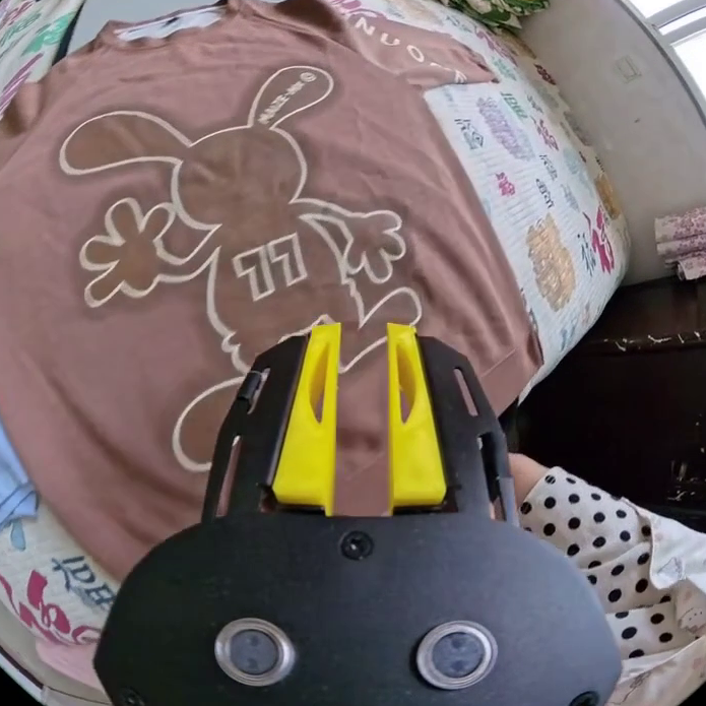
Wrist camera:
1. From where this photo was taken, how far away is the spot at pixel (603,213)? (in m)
~0.781 m
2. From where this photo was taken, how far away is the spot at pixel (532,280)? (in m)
~0.537 m
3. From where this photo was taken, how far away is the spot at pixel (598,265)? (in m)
~0.705 m
